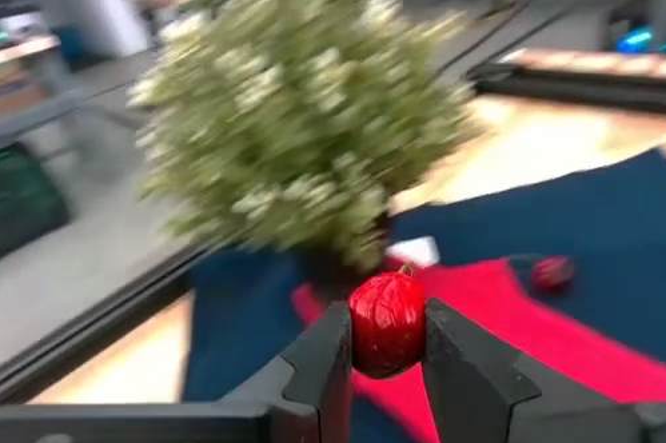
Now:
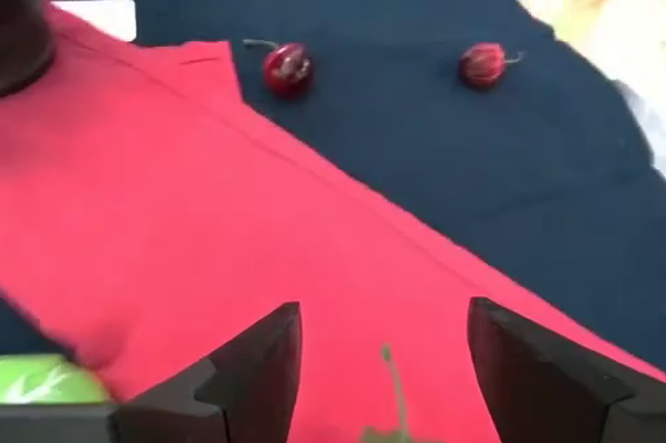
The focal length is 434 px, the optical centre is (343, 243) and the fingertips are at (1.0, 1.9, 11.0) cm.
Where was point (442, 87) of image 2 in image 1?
out of view
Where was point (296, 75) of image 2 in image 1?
[562, 277]
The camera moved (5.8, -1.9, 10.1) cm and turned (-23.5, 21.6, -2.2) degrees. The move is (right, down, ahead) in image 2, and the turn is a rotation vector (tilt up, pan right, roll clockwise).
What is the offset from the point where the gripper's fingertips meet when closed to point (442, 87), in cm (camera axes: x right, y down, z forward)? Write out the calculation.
Match in image 1: out of view, so can't triangulate
Estimated depth ~ 23.2 cm
Right of the camera = (x - centre x) * depth / focal length = (442 - 343) * 23.2 / 434 = 5.3 cm
Down from the camera = (y - centre y) * depth / focal length = (87 - 243) * 23.2 / 434 = -8.3 cm
Offset = (right, down, depth) - fingertips = (5.3, -8.3, 23.2) - (1.0, 1.9, 11.0) = (4.3, -10.2, 12.2) cm
Would closing now pinch that exact spot? no
